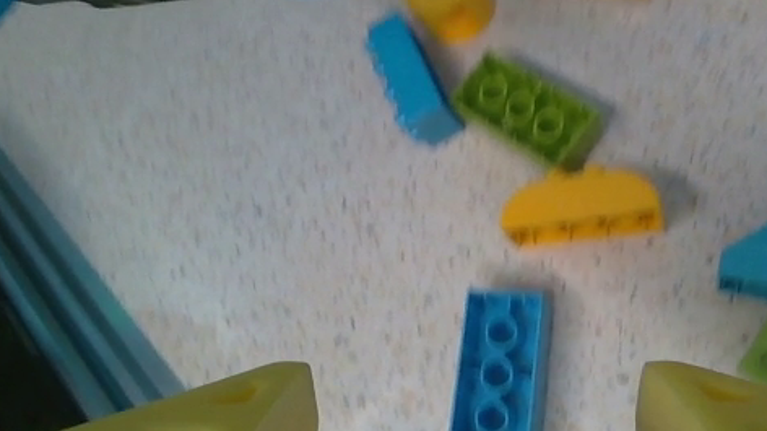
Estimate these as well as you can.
<question>A puck slides from the orange arch horizontally toward the right border of the image. Will it go over the image's central vertical line?</question>
<answer>no</answer>
<question>If you swept your gaze across the photo from one side edge to the other, which edge, right or left, should you start from to reach the orange arch as late as possible?</question>
<answer>left</answer>
